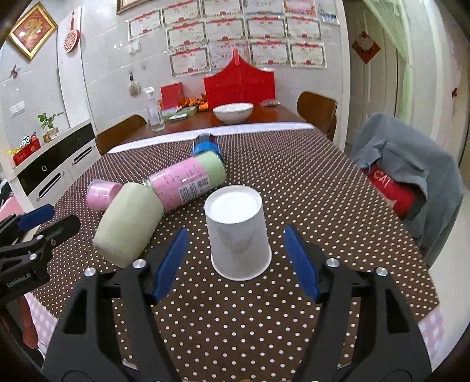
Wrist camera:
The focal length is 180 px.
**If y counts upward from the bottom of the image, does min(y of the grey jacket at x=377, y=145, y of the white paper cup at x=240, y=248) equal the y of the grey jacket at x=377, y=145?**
No

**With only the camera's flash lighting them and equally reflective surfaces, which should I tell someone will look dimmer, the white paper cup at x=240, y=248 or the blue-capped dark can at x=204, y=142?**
The blue-capped dark can

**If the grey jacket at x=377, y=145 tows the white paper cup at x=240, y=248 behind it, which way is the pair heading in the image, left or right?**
Right

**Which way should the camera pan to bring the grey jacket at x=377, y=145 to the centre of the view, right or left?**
Right

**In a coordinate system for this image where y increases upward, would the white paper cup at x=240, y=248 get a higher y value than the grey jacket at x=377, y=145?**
No

